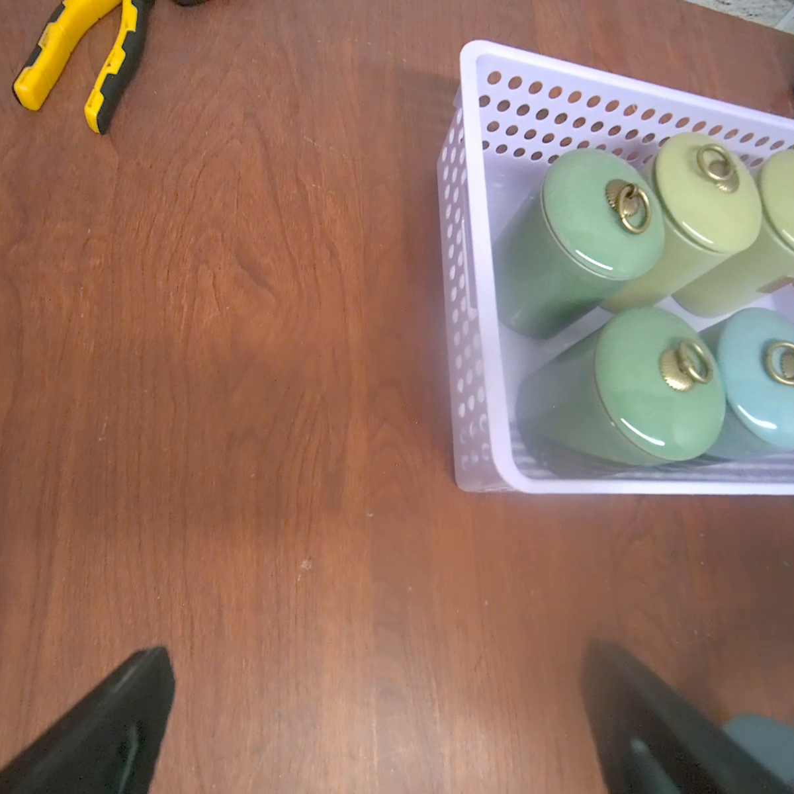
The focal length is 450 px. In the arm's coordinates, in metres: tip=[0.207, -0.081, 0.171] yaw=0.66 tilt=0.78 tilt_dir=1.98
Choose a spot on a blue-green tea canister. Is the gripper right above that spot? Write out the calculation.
Blue-green tea canister: pixel (776, 378)
Spot straight below the gripper: (314, 586)
Error right in the image ≈ 0.236 m
Error up in the image ≈ 0.100 m
Image right, in the arm's axes = (cos(yaw), sin(yaw)) = (cos(0.66), sin(0.66)) = (0.790, 0.613)
Image up, in the arm's axes = (-sin(yaw), cos(yaw)) = (-0.613, 0.790)
Move = error right × image right + error up × image up = 0.236 × (0.790, 0.613) + 0.100 × (-0.613, 0.790) = (0.125, 0.224) m
Goal = tip + move = (0.207, -0.081) + (0.125, 0.224) = (0.332, 0.143) m
Distance to move = √(0.125² + 0.224²) = 0.257 m
Lined up (within 0.02 m)? 0.257 ≥ 0.02, so no
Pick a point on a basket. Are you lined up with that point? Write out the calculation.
Basket: pixel (538, 106)
Spot straight below the gripper: (314, 586)
Error right in the image ≈ 0.142 m
Error up in the image ≈ 0.299 m
Image right, in the arm's axes = (cos(yaw), sin(yaw)) = (cos(0.66), sin(0.66)) = (0.790, 0.613)
Image up, in the arm's axes = (-sin(yaw), cos(yaw)) = (-0.613, 0.790)
Move = error right × image right + error up × image up = 0.142 × (0.790, 0.613) + 0.299 × (-0.613, 0.790) = (-0.071, 0.323) m
Goal = tip + move = (0.207, -0.081) + (-0.071, 0.323) = (0.136, 0.242) m
Distance to move = √((-0.071)² + 0.323²) = 0.331 m
Lined up (within 0.02 m)? 0.331 ≥ 0.02, so no
